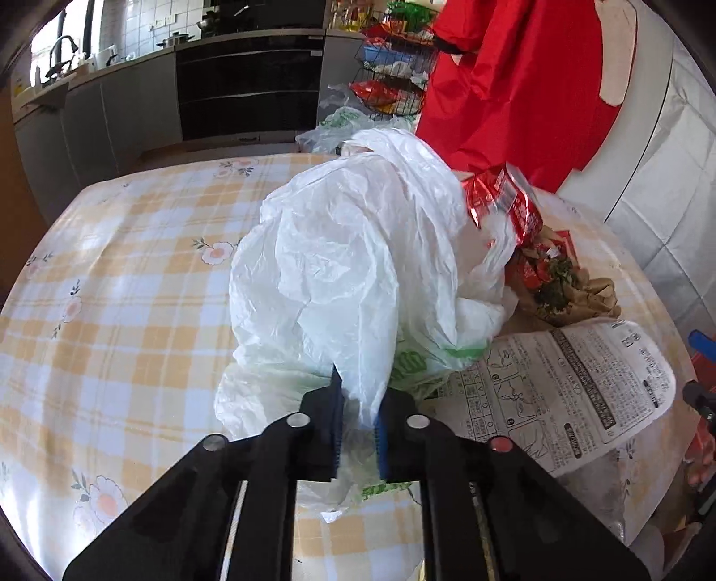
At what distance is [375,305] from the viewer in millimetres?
101

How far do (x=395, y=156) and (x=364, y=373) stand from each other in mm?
108

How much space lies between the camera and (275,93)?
1.269 metres

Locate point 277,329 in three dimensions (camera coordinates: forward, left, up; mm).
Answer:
(119, 35, -14)

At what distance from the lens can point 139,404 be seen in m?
0.131

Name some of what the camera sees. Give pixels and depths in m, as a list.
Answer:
- red wrapper (510,204): 0.197 m
- printed paper sheet (573,393): 0.108 m
- white plastic bag (348,255): 0.108 m
- checked tablecloth (125,277): 0.191 m

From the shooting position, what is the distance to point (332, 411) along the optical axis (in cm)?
8.6

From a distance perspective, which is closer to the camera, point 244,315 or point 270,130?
point 244,315

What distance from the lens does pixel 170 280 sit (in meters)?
0.198

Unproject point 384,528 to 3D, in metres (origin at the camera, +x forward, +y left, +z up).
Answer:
(0.114, -0.016, -0.130)

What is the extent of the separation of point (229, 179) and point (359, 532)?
381mm

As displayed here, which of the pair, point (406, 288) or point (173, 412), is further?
point (173, 412)

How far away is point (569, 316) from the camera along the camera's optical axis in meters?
0.170

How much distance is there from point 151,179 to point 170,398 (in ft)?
1.133

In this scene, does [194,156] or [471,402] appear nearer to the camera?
[471,402]

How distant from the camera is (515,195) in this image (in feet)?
0.622

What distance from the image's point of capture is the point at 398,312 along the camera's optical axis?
10.0cm

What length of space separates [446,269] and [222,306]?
0.161m
